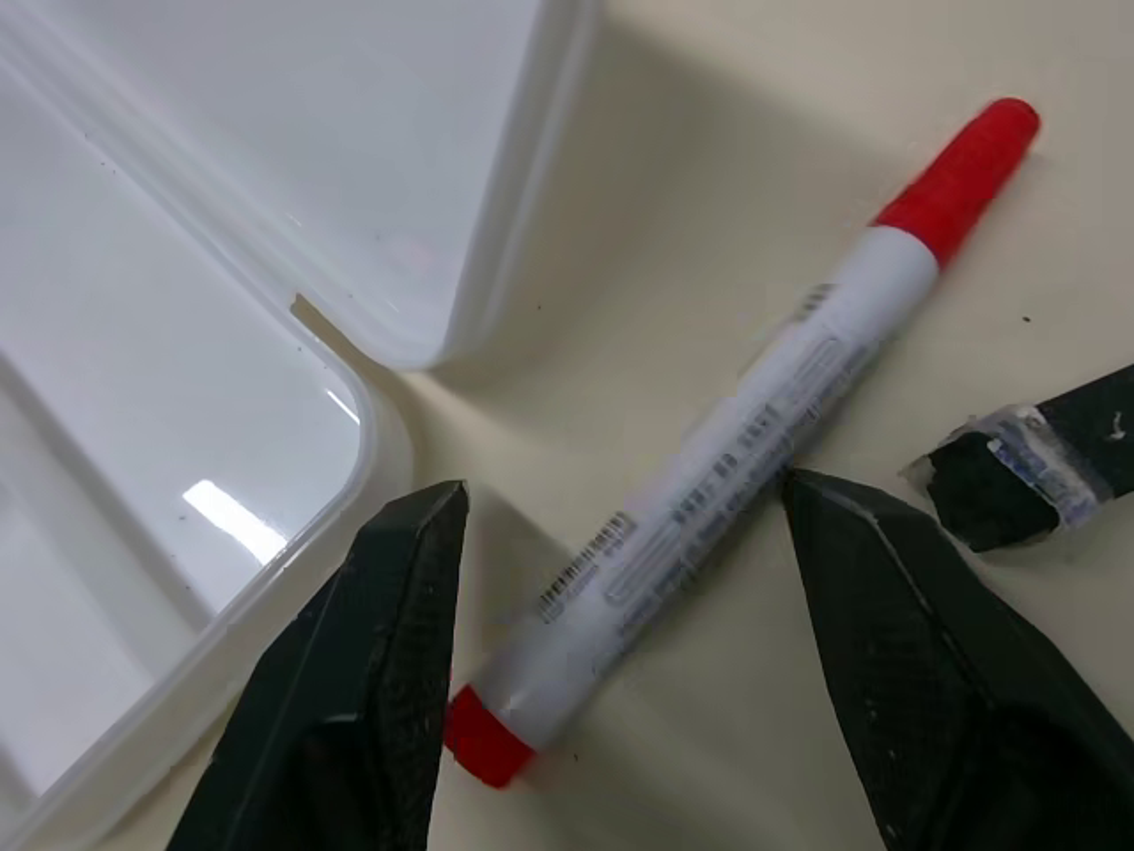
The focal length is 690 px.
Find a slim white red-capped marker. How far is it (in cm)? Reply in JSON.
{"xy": [521, 699], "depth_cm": 9.5}
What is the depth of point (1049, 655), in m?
0.064
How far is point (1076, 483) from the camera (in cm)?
8.4
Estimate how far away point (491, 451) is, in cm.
11.3
